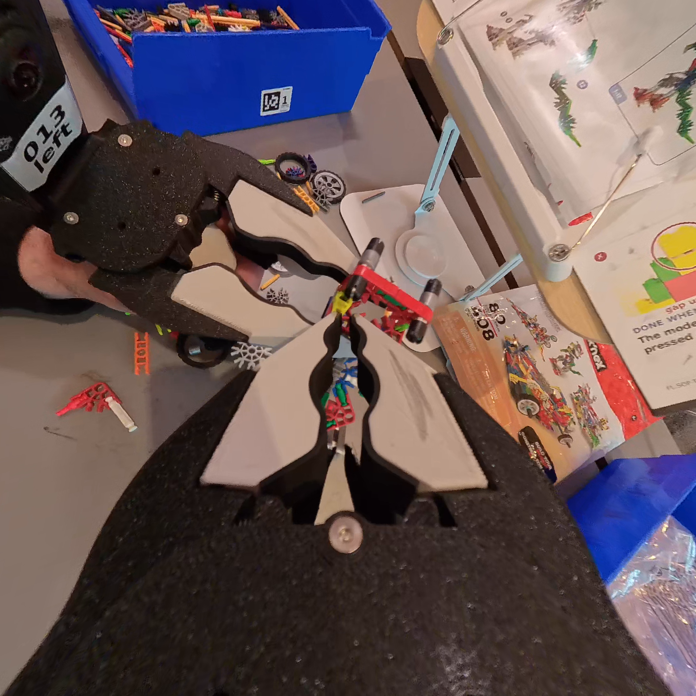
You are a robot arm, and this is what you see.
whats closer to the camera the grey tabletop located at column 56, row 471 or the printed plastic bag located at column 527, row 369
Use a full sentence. Of the grey tabletop located at column 56, row 471 and the printed plastic bag located at column 527, row 369, the one in front from the camera's view is the grey tabletop.
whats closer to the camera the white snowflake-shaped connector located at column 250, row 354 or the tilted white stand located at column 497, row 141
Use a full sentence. Of the white snowflake-shaped connector located at column 250, row 354 and the tilted white stand located at column 497, row 141, the one in front from the camera's view is the tilted white stand.
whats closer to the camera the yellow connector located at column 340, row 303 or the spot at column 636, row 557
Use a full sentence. Of the yellow connector located at column 340, row 303 and the spot at column 636, row 557, the one in front from the camera's view is the yellow connector located at column 340, row 303.
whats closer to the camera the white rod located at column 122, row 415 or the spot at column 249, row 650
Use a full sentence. Of the white rod located at column 122, row 415 and the spot at column 249, row 650, the one in front from the camera's view is the spot at column 249, row 650.
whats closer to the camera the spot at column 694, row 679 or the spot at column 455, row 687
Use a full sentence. Of the spot at column 694, row 679 and the spot at column 455, row 687, the one in front from the camera's view is the spot at column 455, row 687.
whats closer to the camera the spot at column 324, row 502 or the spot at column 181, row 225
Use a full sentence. Of the spot at column 324, row 502 and the spot at column 181, row 225, the one in front from the camera's view is the spot at column 181, row 225.
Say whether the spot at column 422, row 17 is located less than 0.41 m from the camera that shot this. Yep.
